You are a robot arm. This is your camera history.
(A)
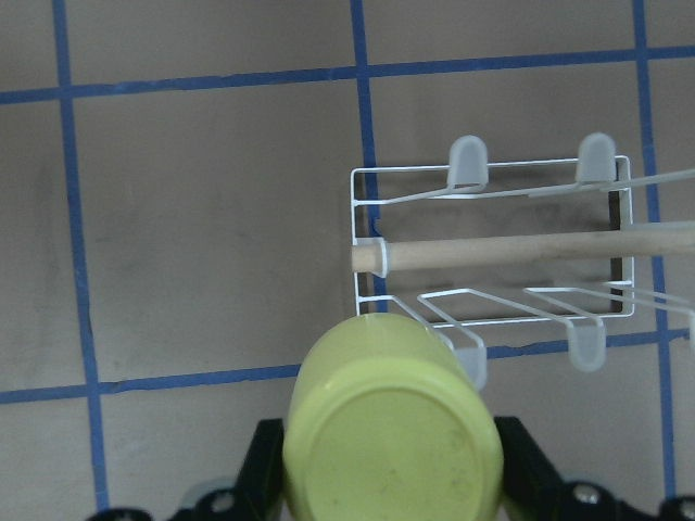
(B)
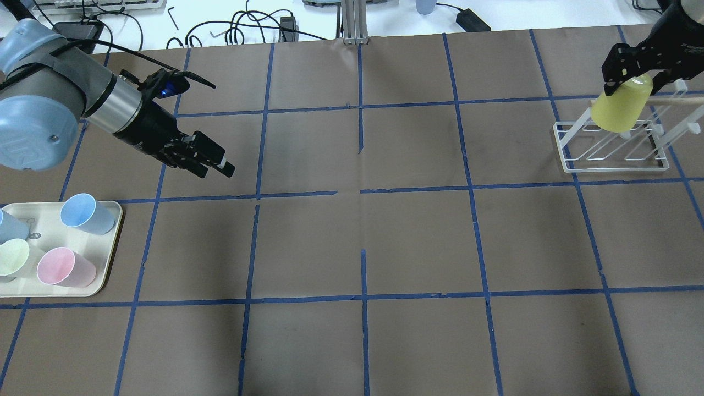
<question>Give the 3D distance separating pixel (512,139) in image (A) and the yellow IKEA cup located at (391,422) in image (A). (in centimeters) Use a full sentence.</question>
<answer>Taking depth into account, pixel (512,139) in image (A) and the yellow IKEA cup located at (391,422) in image (A) are 34.1 cm apart.</answer>
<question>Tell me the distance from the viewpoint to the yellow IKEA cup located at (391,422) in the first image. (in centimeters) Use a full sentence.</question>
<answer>The distance between the lens and the yellow IKEA cup located at (391,422) in the first image is 13.1 cm.</answer>
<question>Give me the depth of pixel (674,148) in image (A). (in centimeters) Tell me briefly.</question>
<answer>The depth at pixel (674,148) in image (A) is 42.2 cm.</answer>
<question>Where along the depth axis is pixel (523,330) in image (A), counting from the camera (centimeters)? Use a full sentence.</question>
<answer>Pixel (523,330) in image (A) lies at roughly 42.2 cm from the camera.</answer>
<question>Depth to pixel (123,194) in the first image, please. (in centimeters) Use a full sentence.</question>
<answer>In camera coordinates, pixel (123,194) in the first image has a depth of 40.4 cm.</answer>
